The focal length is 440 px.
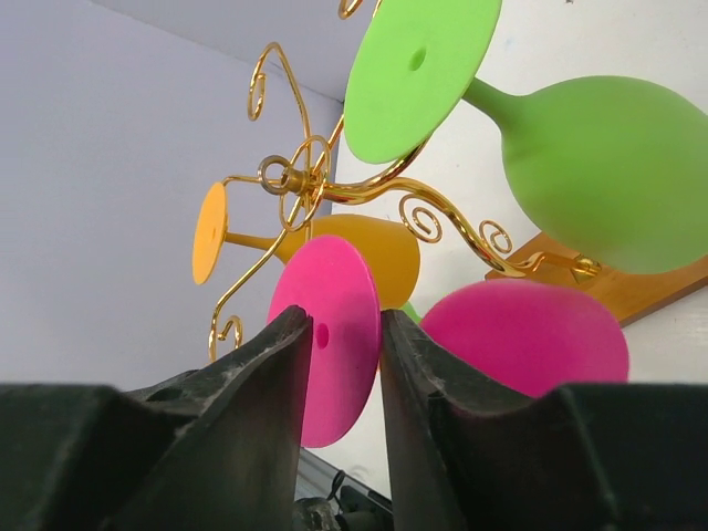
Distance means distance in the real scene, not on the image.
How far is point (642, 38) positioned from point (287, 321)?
1.591ft

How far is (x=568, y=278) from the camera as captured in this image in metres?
0.422

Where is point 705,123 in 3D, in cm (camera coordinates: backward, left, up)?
(-17.5, -14.4, 5.7)

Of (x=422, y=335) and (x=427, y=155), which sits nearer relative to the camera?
(x=422, y=335)

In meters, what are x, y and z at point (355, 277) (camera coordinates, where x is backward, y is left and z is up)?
(-0.141, -0.001, -0.005)

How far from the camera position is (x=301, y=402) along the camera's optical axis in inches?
4.95

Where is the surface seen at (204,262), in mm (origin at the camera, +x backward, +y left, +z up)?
(-308, 105, 0)

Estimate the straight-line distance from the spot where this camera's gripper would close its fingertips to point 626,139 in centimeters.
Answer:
13.1

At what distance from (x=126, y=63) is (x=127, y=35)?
0.165 feet

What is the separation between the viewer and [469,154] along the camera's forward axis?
599 mm

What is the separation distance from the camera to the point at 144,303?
729 mm

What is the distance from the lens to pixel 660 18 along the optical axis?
0.408 metres

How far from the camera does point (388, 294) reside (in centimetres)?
36.5

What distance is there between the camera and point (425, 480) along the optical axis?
6.5 centimetres

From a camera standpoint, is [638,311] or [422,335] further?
[638,311]

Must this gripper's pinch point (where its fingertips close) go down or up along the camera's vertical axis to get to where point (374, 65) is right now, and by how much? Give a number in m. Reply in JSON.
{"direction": "up", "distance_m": 0.091}

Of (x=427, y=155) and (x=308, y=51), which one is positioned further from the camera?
(x=308, y=51)

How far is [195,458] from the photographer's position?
0.050 meters

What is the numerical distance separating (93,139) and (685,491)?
83.6 centimetres

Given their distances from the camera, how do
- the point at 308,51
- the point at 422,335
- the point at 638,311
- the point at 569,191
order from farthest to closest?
1. the point at 308,51
2. the point at 638,311
3. the point at 569,191
4. the point at 422,335

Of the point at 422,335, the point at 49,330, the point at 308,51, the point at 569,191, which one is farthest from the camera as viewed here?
the point at 308,51

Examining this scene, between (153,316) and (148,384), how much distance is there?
11.3 centimetres

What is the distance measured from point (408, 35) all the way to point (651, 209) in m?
0.120

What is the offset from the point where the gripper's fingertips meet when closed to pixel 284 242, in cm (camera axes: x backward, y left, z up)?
(-18.9, 4.9, 3.4)

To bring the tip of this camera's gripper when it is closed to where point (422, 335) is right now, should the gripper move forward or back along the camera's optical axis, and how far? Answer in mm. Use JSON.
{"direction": "back", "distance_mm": 37}

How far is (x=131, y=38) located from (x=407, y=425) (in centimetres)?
88.0

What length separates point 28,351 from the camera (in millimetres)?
637
